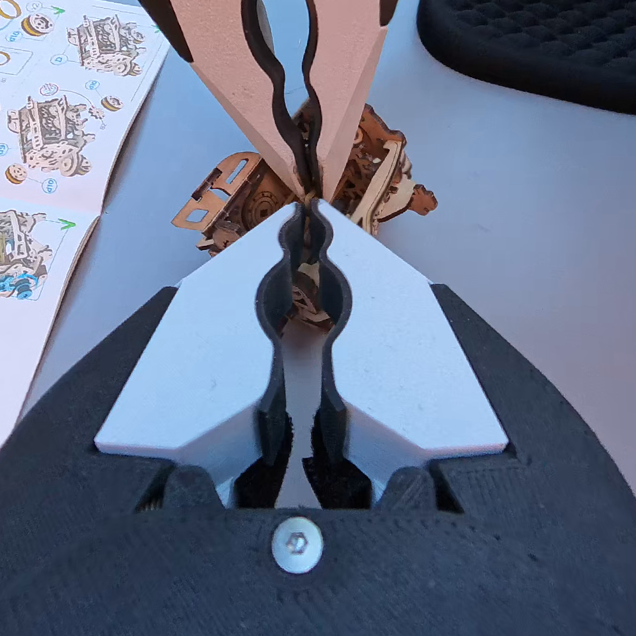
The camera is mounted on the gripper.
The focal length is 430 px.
Operator: Distance between the grey table at (x=548, y=286) and the wooden model at (x=375, y=175) please
No need to be exact.
Robot: ~0.12 m
Operator: Distance between the point at (x=143, y=318) and the point at (x=43, y=440) please
No need to be exact.
Robot: ~0.03 m
Operator: Distance between the point at (x=632, y=15) and the point at (x=211, y=322) please
No need to be exact.
Robot: ~0.35 m
Operator: Distance between the point at (x=131, y=57) and the point at (x=135, y=218) please
No need to be exact.
Robot: ~0.11 m
Operator: If you measured from the camera, would the grey table at (x=548, y=286) or the wooden model at (x=375, y=175) be closer?
Robot: The wooden model is closer.
Operator: how much farther is the point at (x=632, y=15) compared to the point at (x=359, y=256)
No need to be exact.
Robot: Just about 0.15 m.
Operator: The point at (x=43, y=440) is less than 0.2 m from camera, true?
Robot: Yes.
